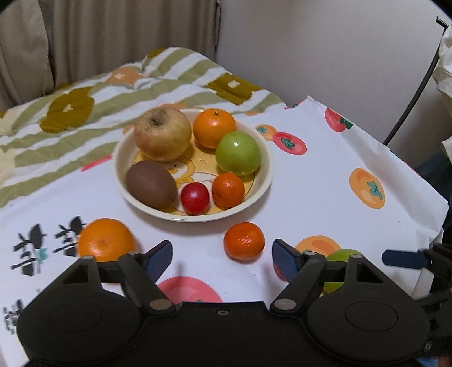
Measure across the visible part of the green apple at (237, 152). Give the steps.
True span ≈ 5.5 cm
Edge pixels: (218, 144), (260, 163)
Apparent span = √((260 - 218)² + (163 - 144)²) = 46 px
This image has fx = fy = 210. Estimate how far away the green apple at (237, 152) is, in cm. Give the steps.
Depth = focal length · true span / apparent span = 210 · 5.5 / 46 = 25.1 cm
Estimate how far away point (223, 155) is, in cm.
23.9
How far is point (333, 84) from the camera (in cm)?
72.0
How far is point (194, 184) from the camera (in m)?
0.22
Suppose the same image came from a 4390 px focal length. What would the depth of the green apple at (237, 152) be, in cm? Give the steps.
Depth = focal length · true span / apparent span = 4390 · 5.5 / 46 = 524.9 cm
